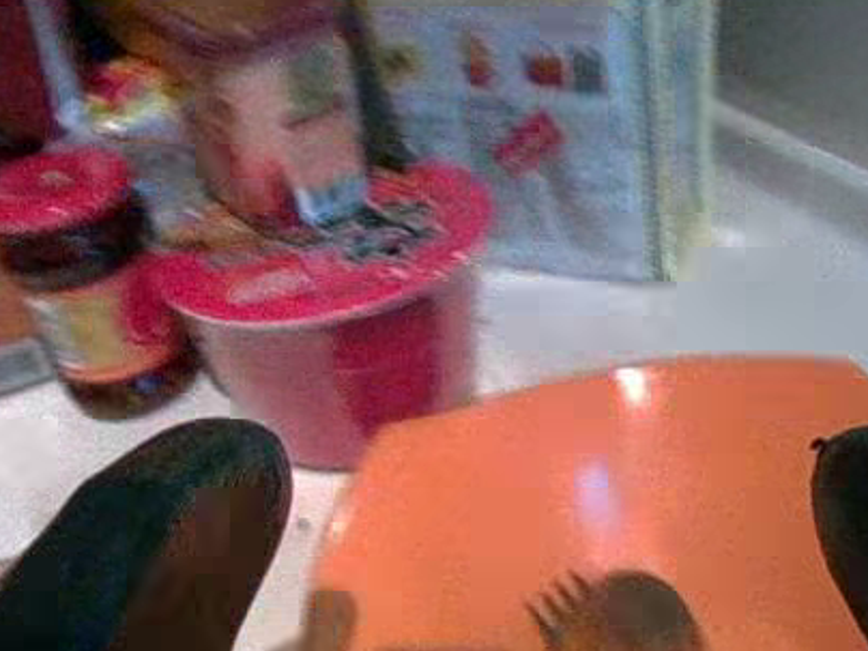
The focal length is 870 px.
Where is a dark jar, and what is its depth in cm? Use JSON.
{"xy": [63, 213], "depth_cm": 34.3}
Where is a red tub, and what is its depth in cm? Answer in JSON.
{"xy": [334, 340], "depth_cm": 31.0}
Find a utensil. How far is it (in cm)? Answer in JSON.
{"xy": [563, 615], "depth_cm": 27.2}
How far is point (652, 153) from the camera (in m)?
0.39
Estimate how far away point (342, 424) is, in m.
0.34
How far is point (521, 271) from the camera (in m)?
0.46
